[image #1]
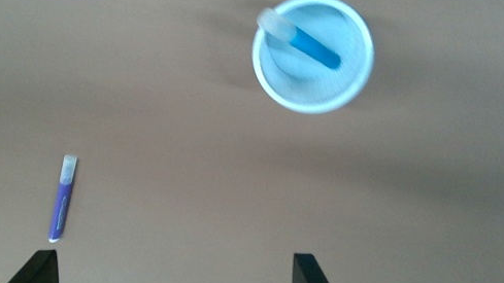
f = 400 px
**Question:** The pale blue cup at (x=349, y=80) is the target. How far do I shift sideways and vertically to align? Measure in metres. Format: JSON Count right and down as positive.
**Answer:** {"right_m": 0.131, "down_m": -0.071}

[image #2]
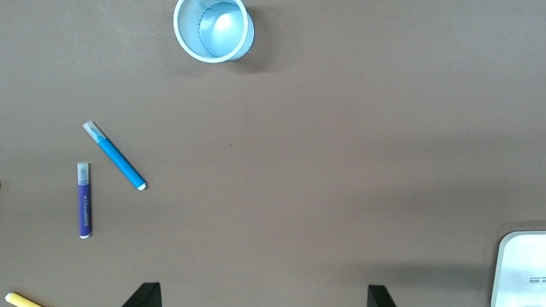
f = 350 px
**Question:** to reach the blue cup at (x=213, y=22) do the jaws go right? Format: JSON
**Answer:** {"result": false}

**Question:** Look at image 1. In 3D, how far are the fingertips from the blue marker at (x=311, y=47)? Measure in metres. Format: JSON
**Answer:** {"result_m": 0.221}

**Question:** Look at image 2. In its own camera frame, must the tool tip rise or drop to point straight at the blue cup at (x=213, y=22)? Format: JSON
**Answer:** {"result": "up"}

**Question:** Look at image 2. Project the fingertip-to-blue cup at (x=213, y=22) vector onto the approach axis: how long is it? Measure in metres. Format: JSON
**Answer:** {"result_m": 0.359}

